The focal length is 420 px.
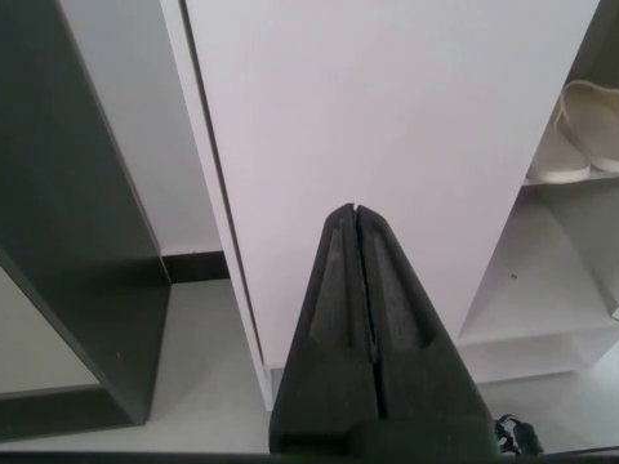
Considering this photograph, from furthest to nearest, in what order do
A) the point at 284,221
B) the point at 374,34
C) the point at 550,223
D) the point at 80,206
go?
the point at 550,223, the point at 80,206, the point at 284,221, the point at 374,34

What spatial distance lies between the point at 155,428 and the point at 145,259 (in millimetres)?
257

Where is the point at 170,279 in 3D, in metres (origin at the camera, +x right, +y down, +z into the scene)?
(-0.258, 0.088, 0.789)

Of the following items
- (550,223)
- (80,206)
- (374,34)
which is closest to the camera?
(374,34)

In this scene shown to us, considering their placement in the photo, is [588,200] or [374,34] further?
[588,200]

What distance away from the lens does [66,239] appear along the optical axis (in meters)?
0.450

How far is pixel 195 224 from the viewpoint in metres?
0.715

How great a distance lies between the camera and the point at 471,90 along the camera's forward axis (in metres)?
0.288

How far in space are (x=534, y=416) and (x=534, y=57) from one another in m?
0.550

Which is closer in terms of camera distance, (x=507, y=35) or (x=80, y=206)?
(x=507, y=35)

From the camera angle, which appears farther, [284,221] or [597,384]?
[597,384]

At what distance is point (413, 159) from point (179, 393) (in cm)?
53.4

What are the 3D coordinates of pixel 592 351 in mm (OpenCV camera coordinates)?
(433, 183, 622)

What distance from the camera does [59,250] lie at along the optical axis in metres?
0.434

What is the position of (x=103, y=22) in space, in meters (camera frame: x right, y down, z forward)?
(-0.237, -0.242, 0.491)

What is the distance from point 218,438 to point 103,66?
0.528 m

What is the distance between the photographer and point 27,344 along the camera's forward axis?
0.446m

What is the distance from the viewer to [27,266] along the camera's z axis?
1.246 ft

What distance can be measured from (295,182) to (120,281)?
1.197 ft

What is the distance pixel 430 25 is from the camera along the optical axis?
25.5cm

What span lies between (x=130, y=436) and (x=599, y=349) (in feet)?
2.323

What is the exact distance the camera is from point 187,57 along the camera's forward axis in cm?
25.3

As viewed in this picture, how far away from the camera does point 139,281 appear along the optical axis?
646 millimetres
